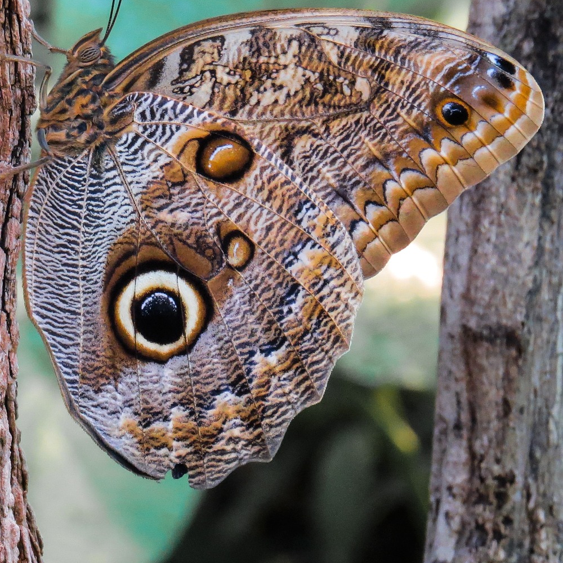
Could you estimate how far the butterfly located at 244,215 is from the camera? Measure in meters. The camera is 0.198 meters from the butterfly located at 244,215.
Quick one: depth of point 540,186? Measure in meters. 0.195 meters, roughly.
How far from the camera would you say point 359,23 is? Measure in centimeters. About 19.6 centimeters.
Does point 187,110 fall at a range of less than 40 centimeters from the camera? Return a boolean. True
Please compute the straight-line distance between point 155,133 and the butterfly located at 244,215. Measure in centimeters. Around 1.9 centimeters, point to point.
